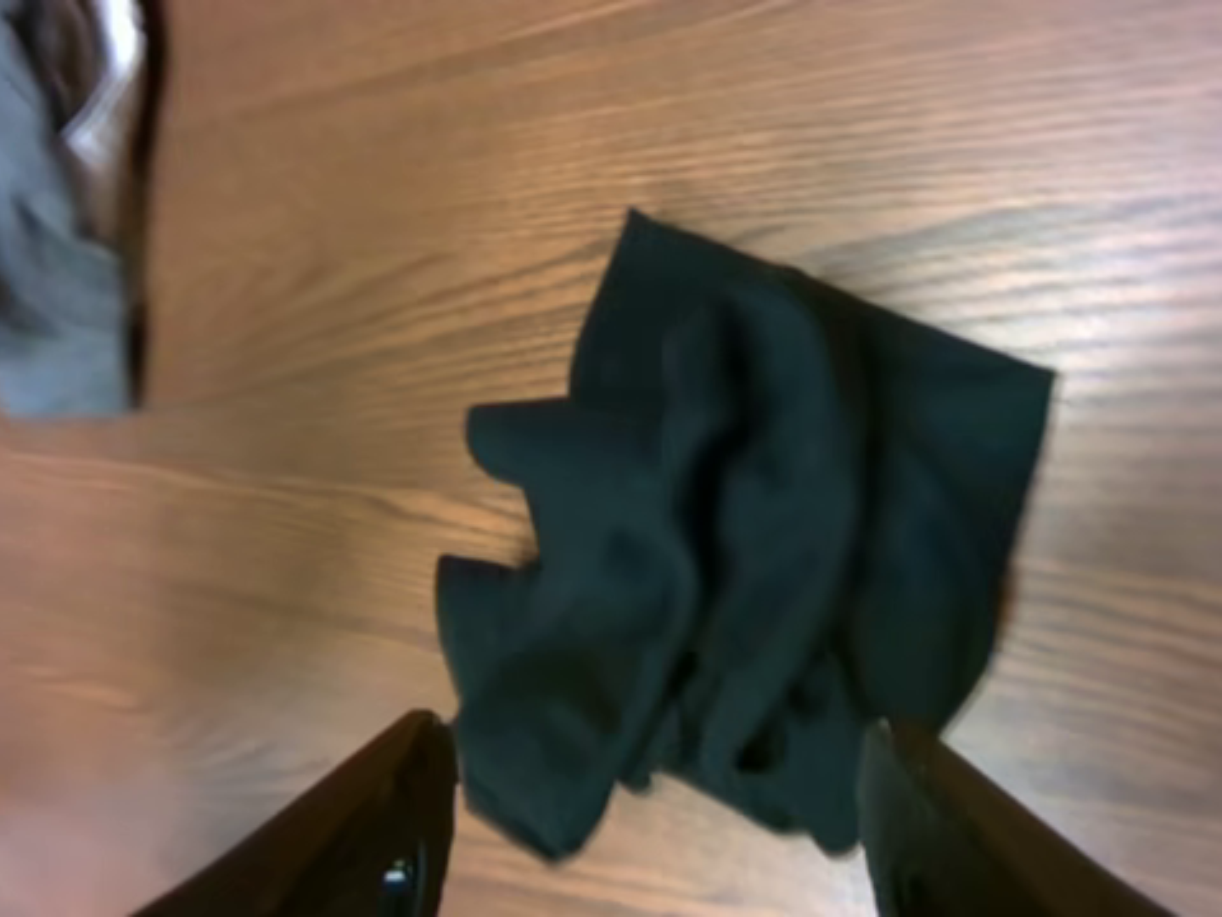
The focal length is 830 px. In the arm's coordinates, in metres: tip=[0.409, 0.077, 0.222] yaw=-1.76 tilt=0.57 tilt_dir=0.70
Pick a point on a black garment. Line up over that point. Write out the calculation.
Black garment: at (772, 472)
Where the gripper would land: (933, 508)
Gap right in the image ≈ -0.050 m
Gap up in the image ≈ 0.012 m
Image right, in the arm's axes = (cos(yaw), sin(yaw)) = (cos(-1.76), sin(-1.76)) = (-0.188, -0.982)
Image up, in the arm's axes = (-sin(yaw), cos(yaw)) = (0.982, -0.188)
Move = gap right × image right + gap up × image up = -0.050 × (-0.188, -0.982) + 0.012 × (0.982, -0.188) = (0.021, 0.047) m
Target = tip + move = (0.409, 0.077) + (0.021, 0.047) = (0.430, 0.124) m
Length of the move = √(0.021² + 0.047²) = 0.051 m
Lined up to begin with (within 0.02 m)? 0.051 ≥ 0.02, so no
